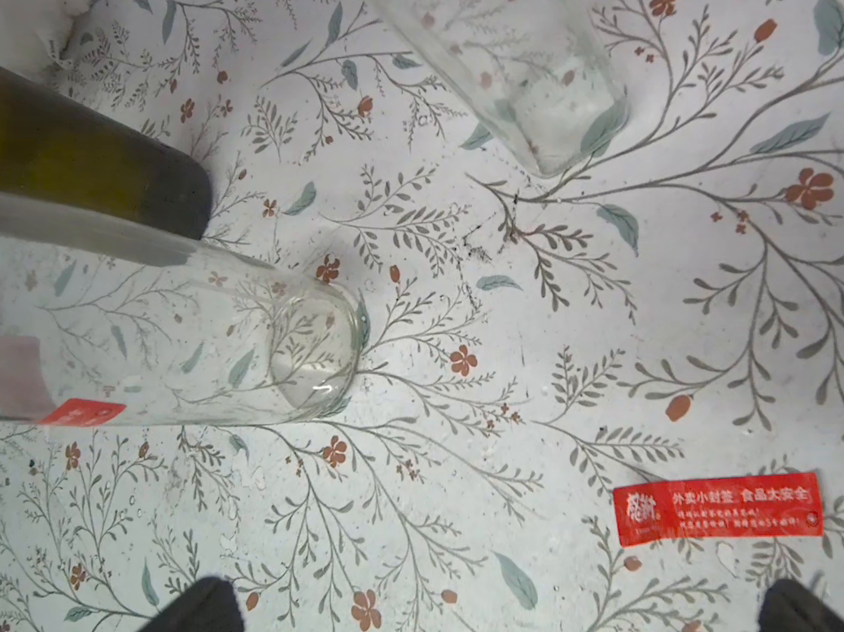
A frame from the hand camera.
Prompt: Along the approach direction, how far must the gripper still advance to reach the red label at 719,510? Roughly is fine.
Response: 4 inches

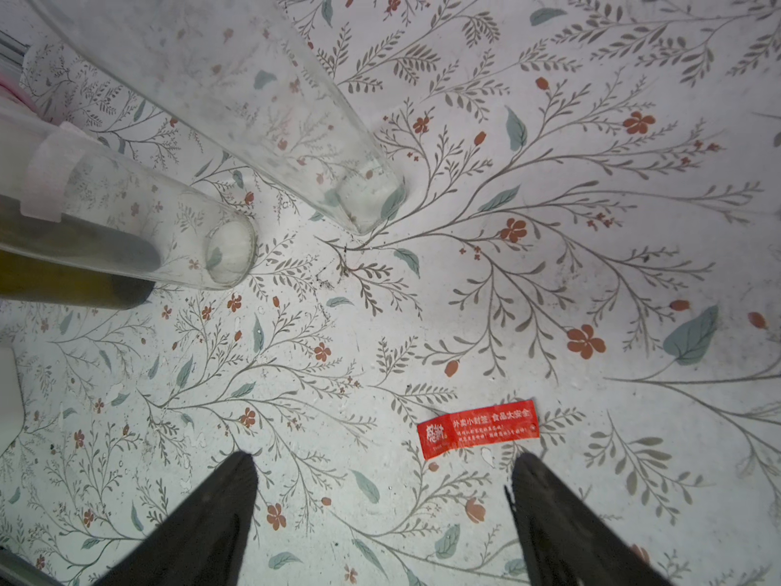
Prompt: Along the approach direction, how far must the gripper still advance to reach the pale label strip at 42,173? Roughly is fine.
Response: 5 inches

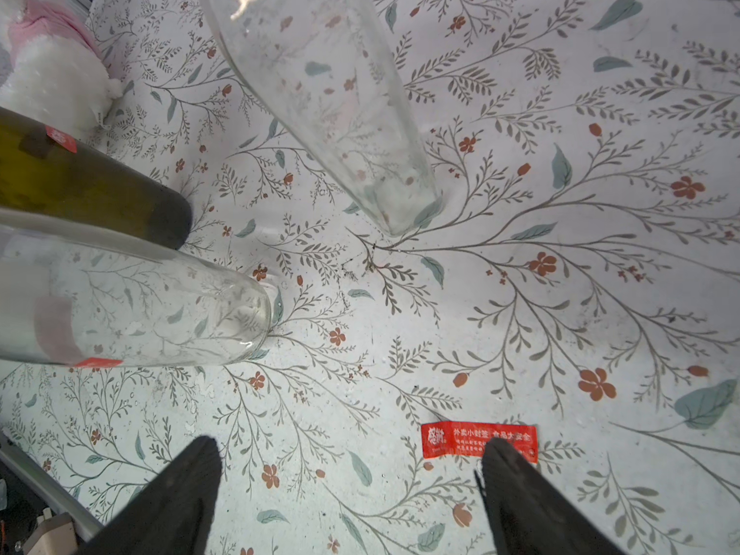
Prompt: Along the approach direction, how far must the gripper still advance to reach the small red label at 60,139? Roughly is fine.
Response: 9 inches

